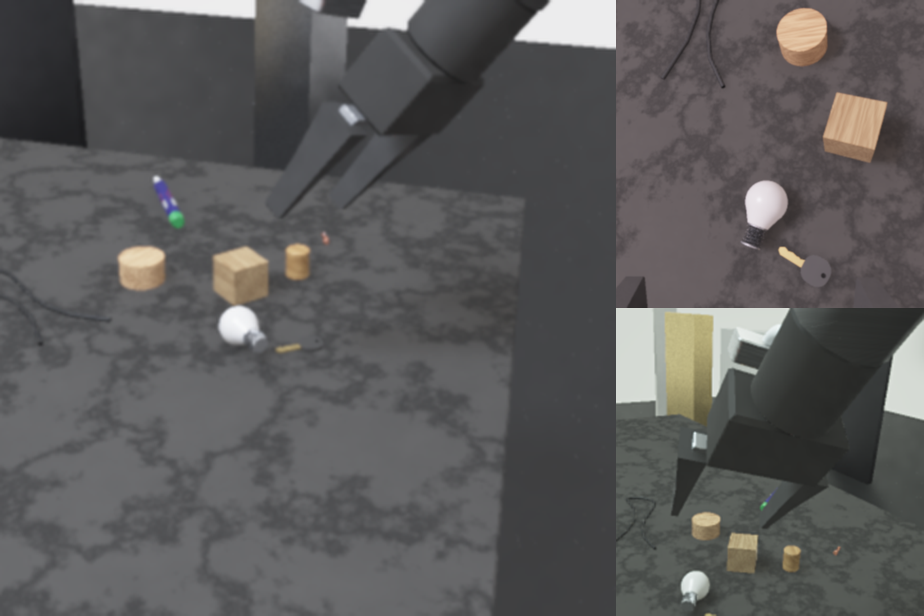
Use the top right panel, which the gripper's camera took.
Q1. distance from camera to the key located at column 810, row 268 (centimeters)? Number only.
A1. 27.1

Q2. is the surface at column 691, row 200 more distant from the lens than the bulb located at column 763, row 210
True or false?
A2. True.

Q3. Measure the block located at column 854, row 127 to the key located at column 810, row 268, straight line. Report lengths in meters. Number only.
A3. 0.116

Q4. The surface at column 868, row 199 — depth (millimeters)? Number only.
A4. 280

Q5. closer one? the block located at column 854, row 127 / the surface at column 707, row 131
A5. block located at column 854, row 127

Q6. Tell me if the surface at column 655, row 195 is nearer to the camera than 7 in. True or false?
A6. False.

